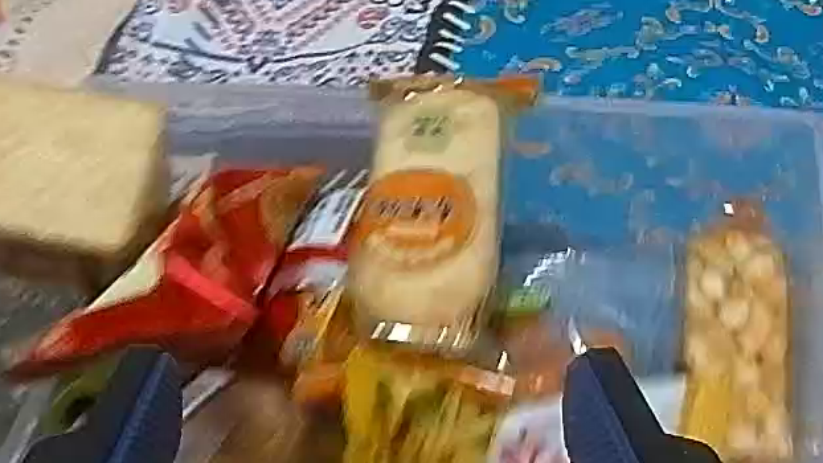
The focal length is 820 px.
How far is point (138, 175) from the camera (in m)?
0.22
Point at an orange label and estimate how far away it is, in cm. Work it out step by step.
Pixel: (416, 218)
Endpoints: (356, 218), (475, 218)
Apparent size = 475 - 356 = 119 px
Physical size ≈ 2.9 cm
Depth = focal length * physical size / apparent size = 820 * 2.9 / 119 = 20.0 cm
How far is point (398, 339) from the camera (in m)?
0.18
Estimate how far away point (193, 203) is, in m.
0.22
